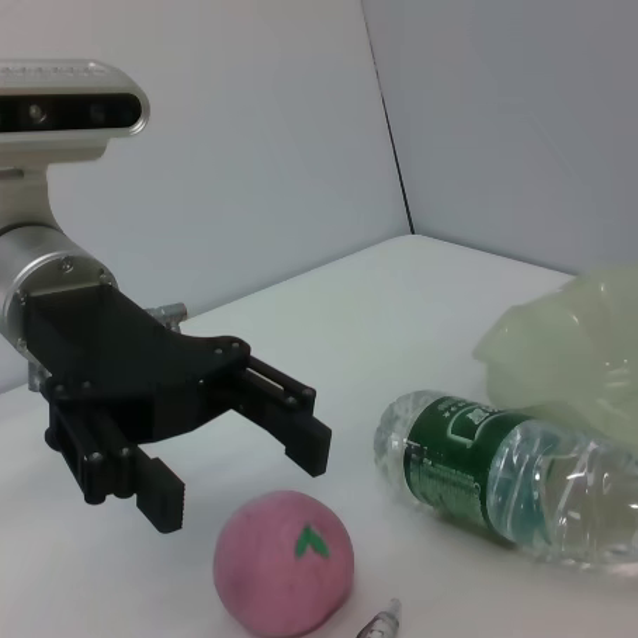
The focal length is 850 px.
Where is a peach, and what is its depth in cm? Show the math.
Position in the image: (285, 562)
Edge pixels: (232, 615), (333, 514)
Apparent span = √((333 − 232)² + (615 − 514)²) = 143 px
True span ≈ 6.7 cm
Depth = focal length × true span ÷ apparent span = 850 × 6.7 ÷ 143 = 39.8 cm
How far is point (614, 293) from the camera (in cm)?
54.5
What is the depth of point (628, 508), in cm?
36.2
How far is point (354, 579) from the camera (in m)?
0.435
